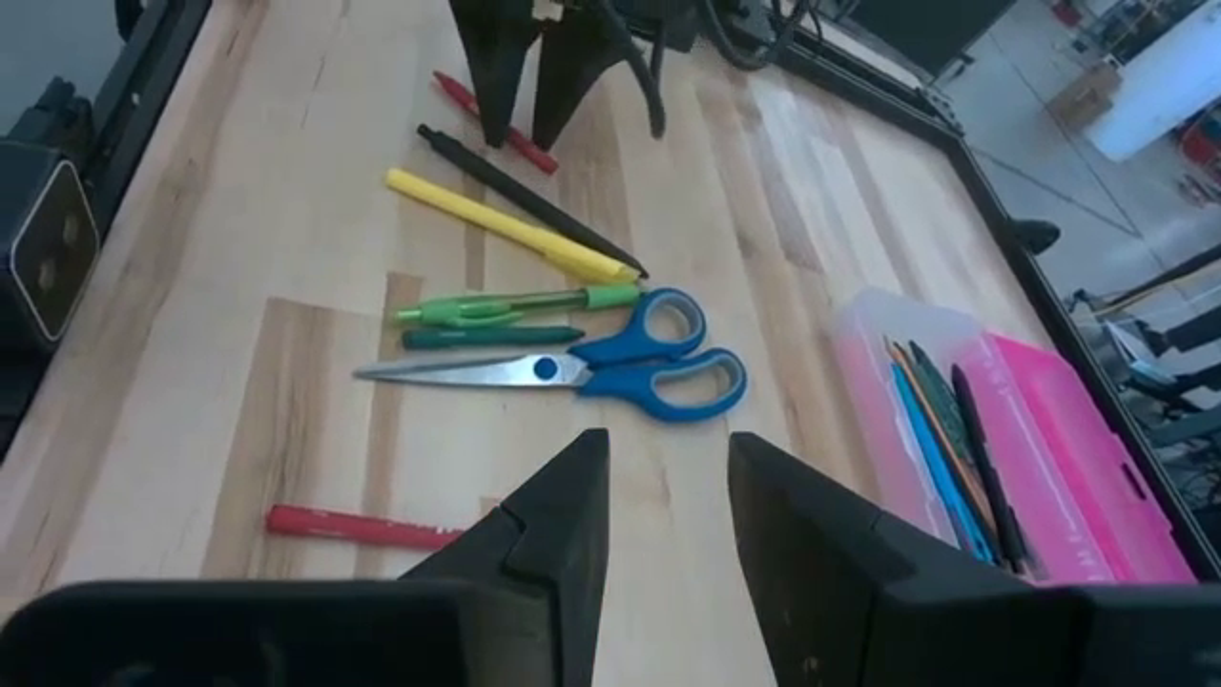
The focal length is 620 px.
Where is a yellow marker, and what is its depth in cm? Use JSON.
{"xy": [565, 254], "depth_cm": 32.3}
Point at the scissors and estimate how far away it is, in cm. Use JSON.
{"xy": [617, 365], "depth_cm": 30.3}
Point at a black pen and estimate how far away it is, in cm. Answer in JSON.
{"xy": [977, 439], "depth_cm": 40.1}
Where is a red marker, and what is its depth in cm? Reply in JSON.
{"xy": [451, 86], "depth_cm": 35.5}
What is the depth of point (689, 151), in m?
0.46
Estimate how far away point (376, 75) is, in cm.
33.7
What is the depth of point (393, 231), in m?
0.29
